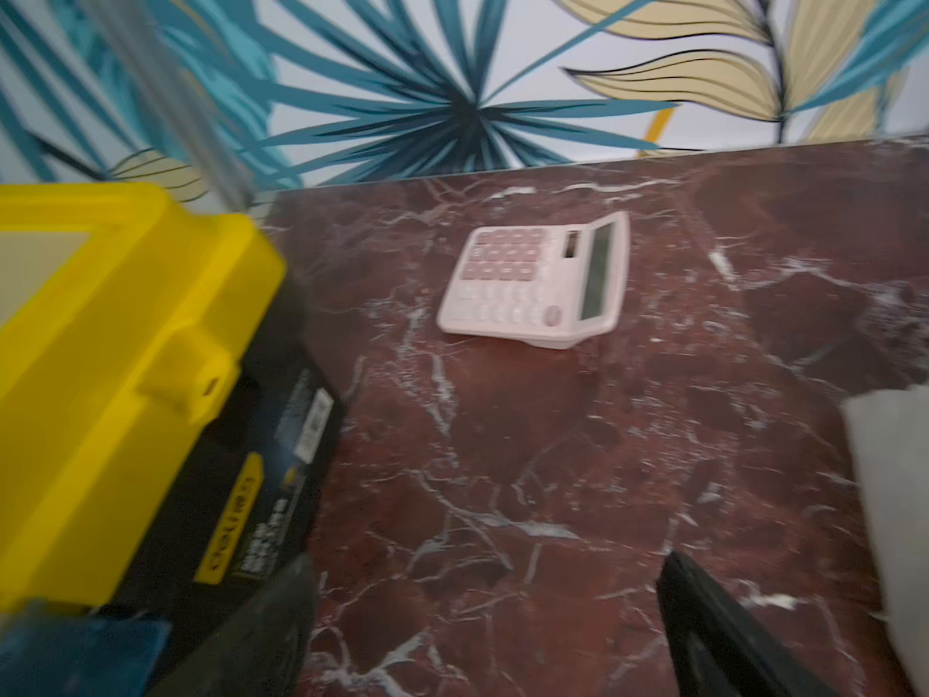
How far left/right must the TCP travel to sit in line with the pink calculator?
=> Right by 4.4 cm
What is the forward (approach-axis) distance from the jaw tips to the pink calculator?
=> 24.8 cm
